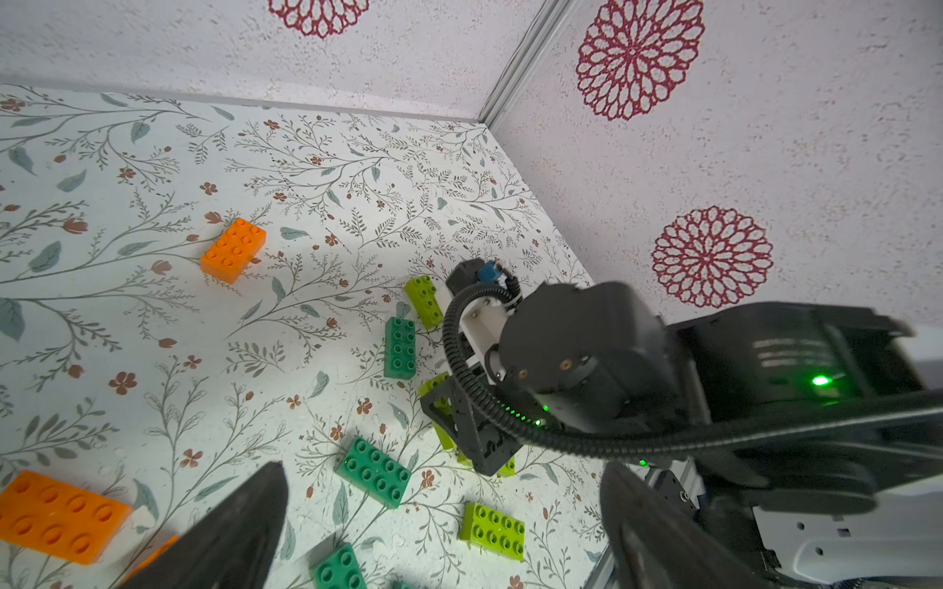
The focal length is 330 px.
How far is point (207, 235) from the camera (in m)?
0.355
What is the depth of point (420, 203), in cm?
54.3
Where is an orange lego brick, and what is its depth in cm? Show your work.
Location: (240, 242)
Endpoints: (213, 276), (254, 225)
Size in pixels = √((254 - 213)² + (276 - 225)²) = 65 px
True size ≈ 6.4 cm
Distance = focal length × true size / size in pixels = 330 × 6.4 / 65 = 32.5 cm
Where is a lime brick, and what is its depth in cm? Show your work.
Location: (492, 530)
Endpoints: (462, 520), (524, 541)
Size in pixels = √((524 - 462)² + (541 - 520)²) = 65 px
True size ≈ 6.9 cm
Distance = focal length × true size / size in pixels = 330 × 6.9 / 65 = 35.0 cm
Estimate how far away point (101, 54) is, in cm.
38.6
